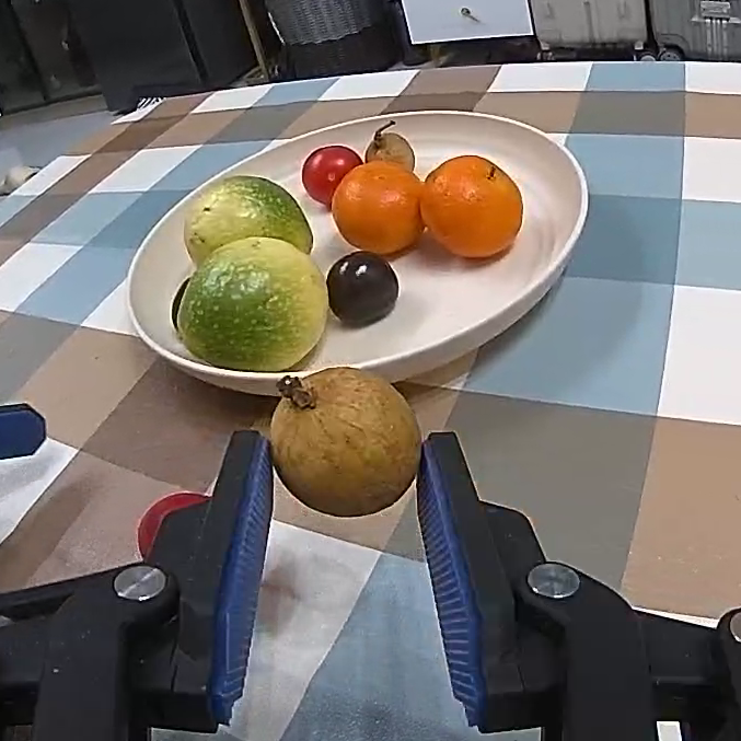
The small brown fruit located at (344, 437) width (mm)? Leave out the unit.

27

Which one is more distant from the lens: the cream plate or the small brown fruit located at (344, 437)?

cream plate

How far from the small brown fruit located at (344, 437) is the red tomato located at (320, 171) (mm)? Leave out the unit.

225

